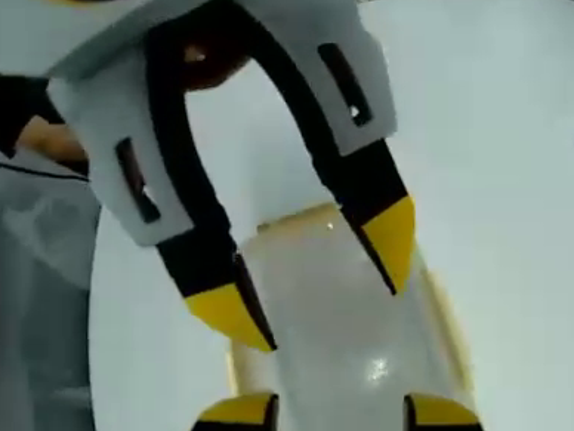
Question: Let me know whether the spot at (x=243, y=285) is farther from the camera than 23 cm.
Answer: Nope

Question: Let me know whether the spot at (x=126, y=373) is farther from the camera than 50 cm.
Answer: Nope

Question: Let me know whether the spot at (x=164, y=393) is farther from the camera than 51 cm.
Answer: Nope

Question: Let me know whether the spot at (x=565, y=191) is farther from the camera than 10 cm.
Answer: Yep

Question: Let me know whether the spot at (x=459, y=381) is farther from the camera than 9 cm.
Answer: Yep

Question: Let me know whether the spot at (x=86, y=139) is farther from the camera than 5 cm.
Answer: Yep

